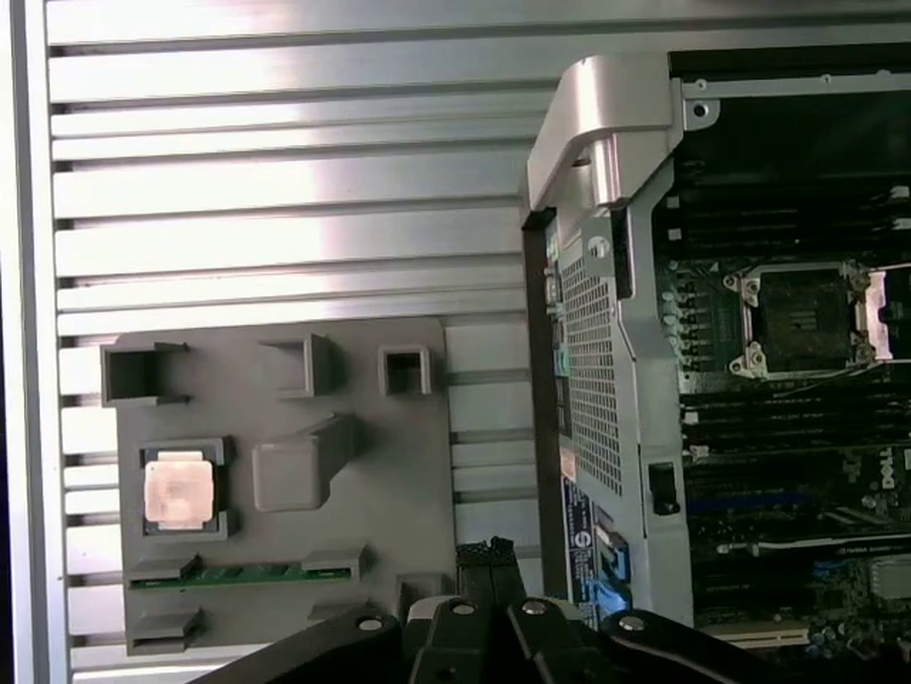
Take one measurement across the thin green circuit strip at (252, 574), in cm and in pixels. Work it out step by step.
Physical size ≈ 12.7 cm
Edges: (142, 580), (349, 570)
Size in the image = √((349 − 142)² + (580 − 570)²) = 207 px
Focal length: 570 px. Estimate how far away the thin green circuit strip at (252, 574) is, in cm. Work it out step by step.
Distance = focal length × physical size / size in the image = 570 × 12.7 / 207 = 35.0 cm
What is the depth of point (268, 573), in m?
0.353
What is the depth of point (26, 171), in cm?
38.1
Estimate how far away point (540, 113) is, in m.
0.389
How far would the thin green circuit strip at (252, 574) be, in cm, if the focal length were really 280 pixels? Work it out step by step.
Distance = focal length × physical size / size in the image = 280 × 12.7 / 207 = 17.2 cm
